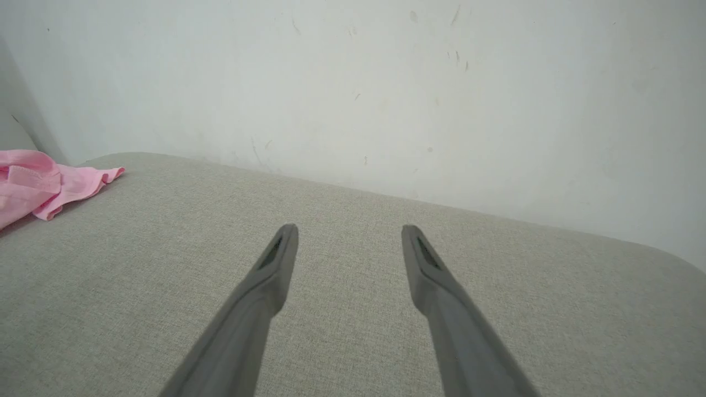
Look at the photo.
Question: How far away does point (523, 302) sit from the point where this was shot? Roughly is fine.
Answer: 27 centimeters

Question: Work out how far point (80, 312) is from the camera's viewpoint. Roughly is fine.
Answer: 23 centimeters

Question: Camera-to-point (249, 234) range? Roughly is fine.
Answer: 32 centimeters

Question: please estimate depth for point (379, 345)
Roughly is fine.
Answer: 22 centimeters

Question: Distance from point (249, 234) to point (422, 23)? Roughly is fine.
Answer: 41 centimeters

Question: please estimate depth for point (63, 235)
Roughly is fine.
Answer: 31 centimeters

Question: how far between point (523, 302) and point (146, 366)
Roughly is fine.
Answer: 34 centimeters

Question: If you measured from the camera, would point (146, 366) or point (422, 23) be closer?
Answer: point (146, 366)

